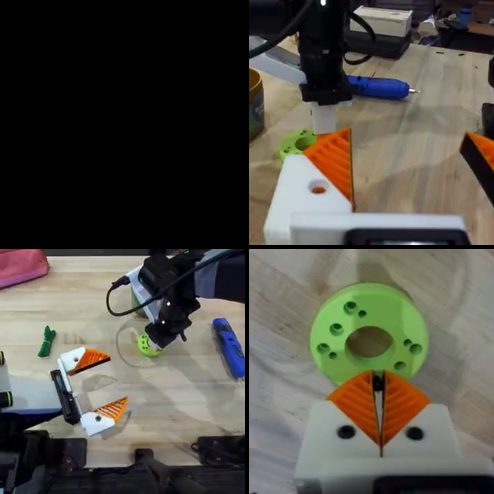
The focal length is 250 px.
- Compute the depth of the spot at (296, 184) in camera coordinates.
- 13.1 cm.
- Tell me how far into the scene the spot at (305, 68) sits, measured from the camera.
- 29.4 cm.
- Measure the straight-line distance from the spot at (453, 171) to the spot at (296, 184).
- 32.9 cm.
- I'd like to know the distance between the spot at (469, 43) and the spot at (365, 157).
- 151.8 cm.
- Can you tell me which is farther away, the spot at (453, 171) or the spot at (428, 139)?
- The spot at (428, 139).
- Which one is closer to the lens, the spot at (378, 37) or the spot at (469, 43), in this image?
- The spot at (378, 37).
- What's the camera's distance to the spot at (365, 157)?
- 41.7 cm.
